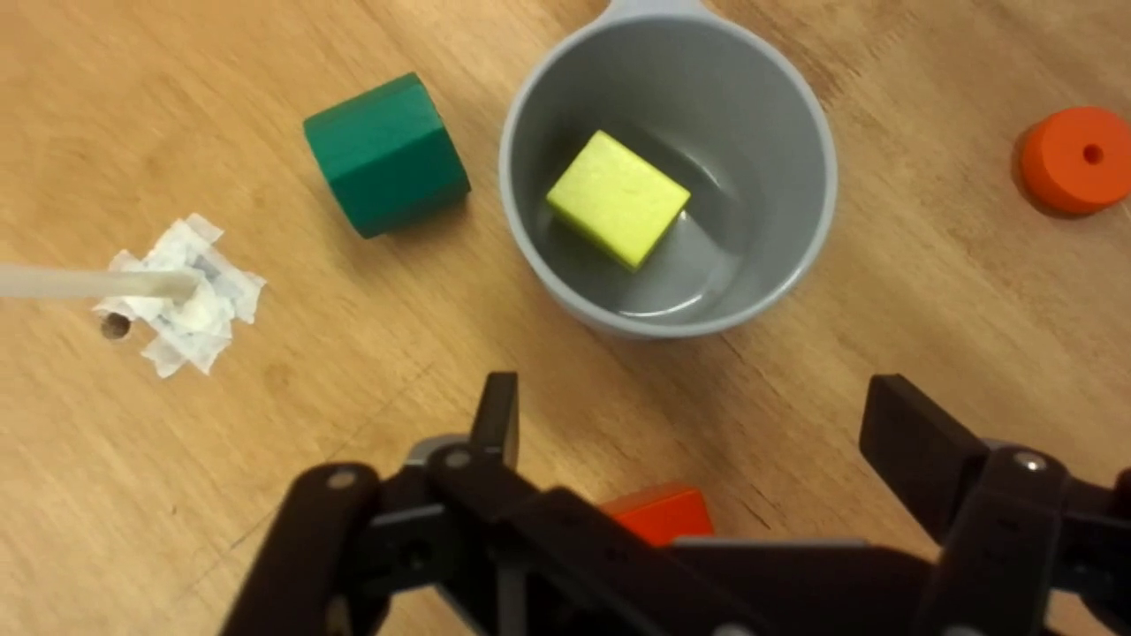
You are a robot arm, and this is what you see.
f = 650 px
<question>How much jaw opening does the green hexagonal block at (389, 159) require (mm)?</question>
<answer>36mm</answer>
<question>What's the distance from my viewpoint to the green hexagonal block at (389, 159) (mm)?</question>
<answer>183mm</answer>
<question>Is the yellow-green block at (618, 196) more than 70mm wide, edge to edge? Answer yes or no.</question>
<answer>no</answer>
